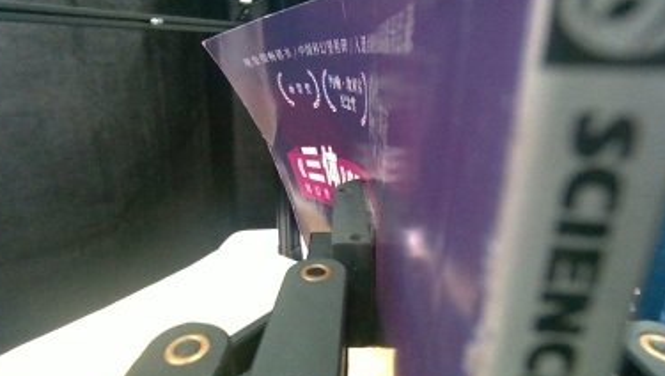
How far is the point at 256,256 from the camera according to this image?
0.698 m

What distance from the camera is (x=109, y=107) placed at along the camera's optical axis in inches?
44.99

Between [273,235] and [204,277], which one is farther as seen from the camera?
[273,235]

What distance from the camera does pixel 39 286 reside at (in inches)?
43.88

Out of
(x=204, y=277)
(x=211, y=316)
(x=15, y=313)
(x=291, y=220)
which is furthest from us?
(x=291, y=220)

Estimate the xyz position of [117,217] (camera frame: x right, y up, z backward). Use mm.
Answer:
(-673, -92, -1236)

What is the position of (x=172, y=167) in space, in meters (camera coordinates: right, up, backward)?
(-0.546, 0.070, -1.344)

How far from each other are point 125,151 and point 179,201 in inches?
10.50

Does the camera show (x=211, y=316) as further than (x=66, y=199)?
No

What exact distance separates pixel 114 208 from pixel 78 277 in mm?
227

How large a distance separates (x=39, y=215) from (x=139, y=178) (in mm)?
276

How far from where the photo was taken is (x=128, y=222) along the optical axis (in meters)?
1.267

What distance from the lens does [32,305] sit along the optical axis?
1.113 meters

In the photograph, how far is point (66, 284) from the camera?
3.827 ft

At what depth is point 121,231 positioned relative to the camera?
1.253m

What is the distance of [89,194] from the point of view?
3.790 feet

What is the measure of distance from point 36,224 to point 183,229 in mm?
453

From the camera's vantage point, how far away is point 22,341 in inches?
43.80

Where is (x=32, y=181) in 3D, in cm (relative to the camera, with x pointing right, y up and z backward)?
(-79.2, 1.7, -104.8)

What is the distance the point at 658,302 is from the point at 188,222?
139.2cm

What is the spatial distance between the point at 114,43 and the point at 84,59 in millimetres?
94

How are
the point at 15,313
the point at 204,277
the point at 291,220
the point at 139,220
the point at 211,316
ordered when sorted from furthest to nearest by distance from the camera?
1. the point at 291,220
2. the point at 139,220
3. the point at 15,313
4. the point at 204,277
5. the point at 211,316
